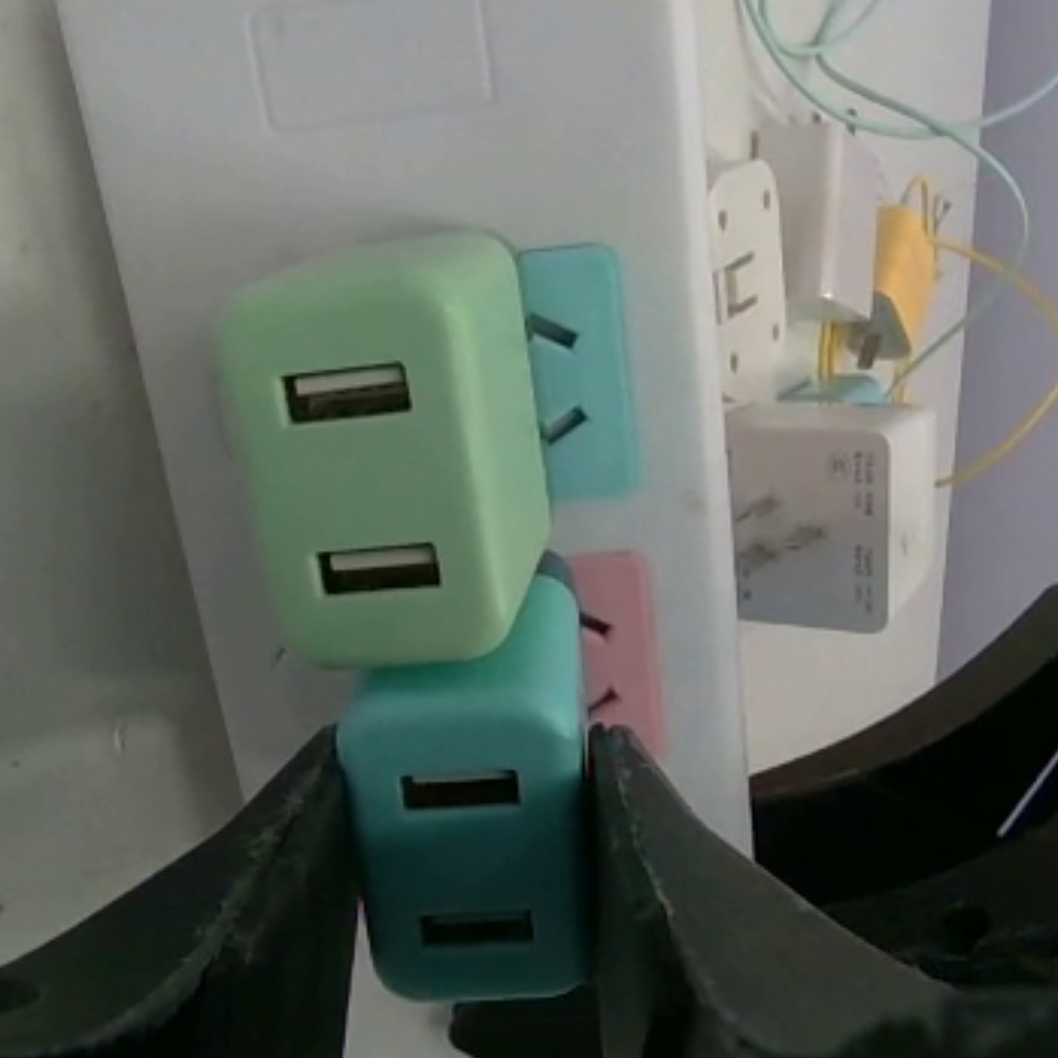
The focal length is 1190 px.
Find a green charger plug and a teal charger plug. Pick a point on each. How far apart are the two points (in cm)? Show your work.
Green charger plug: at (380, 483), depth ≈ 11.9 cm
Teal charger plug: at (468, 826), depth ≈ 12.7 cm
Difference in the image plane ≈ 3.7 cm
Depth difference = 12.7 − 11.9 = 0.8 cm
Straight-line distance = √(difference in the image plane² + depth difference²) = √(3.7² + 0.8²) = 3.8 cm
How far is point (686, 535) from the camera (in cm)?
16.0
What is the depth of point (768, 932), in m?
0.08
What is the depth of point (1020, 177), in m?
0.74
